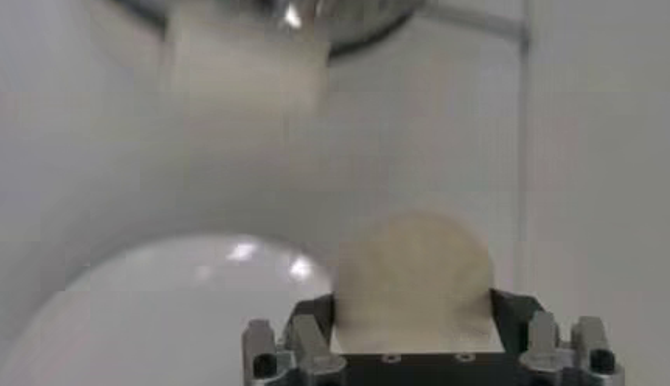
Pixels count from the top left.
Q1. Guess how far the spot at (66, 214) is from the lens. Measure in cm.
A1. 42.4 cm

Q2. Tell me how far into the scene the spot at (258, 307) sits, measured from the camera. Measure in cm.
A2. 45.8 cm

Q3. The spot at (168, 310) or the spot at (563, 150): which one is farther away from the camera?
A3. the spot at (563, 150)

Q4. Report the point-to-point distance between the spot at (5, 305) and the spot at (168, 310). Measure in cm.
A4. 11.3 cm

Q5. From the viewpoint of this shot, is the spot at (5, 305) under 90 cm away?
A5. yes

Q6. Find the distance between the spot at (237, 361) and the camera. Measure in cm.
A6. 44.9 cm

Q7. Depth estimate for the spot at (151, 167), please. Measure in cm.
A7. 44.4 cm

